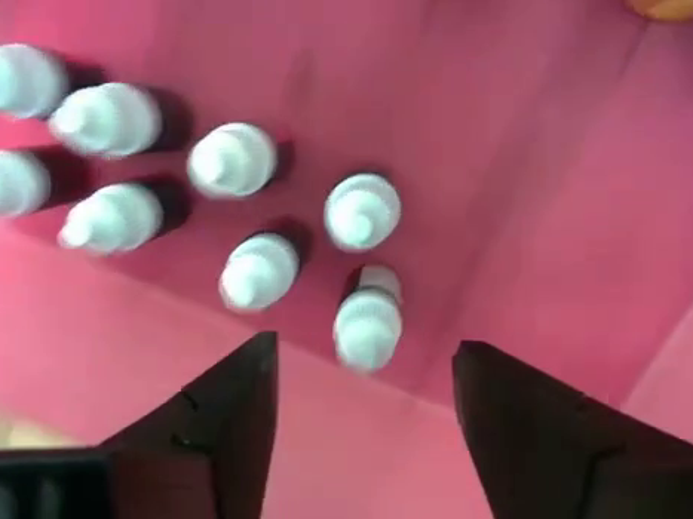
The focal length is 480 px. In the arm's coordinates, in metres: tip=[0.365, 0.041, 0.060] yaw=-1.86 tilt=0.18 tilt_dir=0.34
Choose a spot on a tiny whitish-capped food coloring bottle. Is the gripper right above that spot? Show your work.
Tiny whitish-capped food coloring bottle: at (367, 322)
Where the gripper would land: (373, 337)
Gap right in the picture ≈ -0.001 m
Gap up in the picture ≈ 0.003 m
Picture right, in the arm's axes = (cos(yaw), sin(yaw)) = (cos(-1.86), sin(-1.86)) = (-0.285, -0.958)
Picture up, in the arm's axes = (-sin(yaw), cos(yaw)) = (0.958, -0.285)
Move = gap right × picture right + gap up × picture up = -0.001 × (-0.285, -0.958) + 0.003 × (0.958, -0.285) = (0.003, 0.000) m
Goal = tip + move = (0.365, 0.041) + (0.003, 0.000) = (0.368, 0.041) m
Length of the move = √(0.003² + 0.000²) = 0.003 m
Lined up (within 0.02 m)? 0.003 < 0.02, so yes
